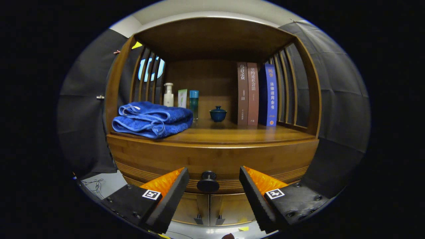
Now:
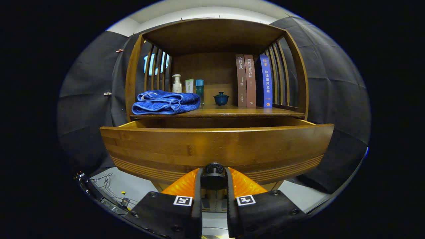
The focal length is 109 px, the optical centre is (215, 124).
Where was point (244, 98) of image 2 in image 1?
[244, 114]
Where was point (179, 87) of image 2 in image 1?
[170, 99]
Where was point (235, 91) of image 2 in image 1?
[235, 105]
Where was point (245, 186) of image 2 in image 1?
on the gripper
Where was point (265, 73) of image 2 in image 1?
[270, 86]
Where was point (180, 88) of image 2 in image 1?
[171, 99]
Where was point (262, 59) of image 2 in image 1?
[267, 68]
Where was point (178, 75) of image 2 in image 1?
[170, 84]
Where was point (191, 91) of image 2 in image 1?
[184, 103]
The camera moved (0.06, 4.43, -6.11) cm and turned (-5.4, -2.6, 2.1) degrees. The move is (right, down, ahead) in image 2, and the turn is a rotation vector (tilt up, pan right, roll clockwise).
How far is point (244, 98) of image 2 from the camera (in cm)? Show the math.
In image 1: (244, 114)
Lens distortion: too large to triangulate
Estimated depth ≈ 41.0 cm
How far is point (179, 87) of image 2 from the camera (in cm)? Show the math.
In image 1: (170, 99)
Lens distortion: too large to triangulate
Estimated depth ≈ 45.9 cm
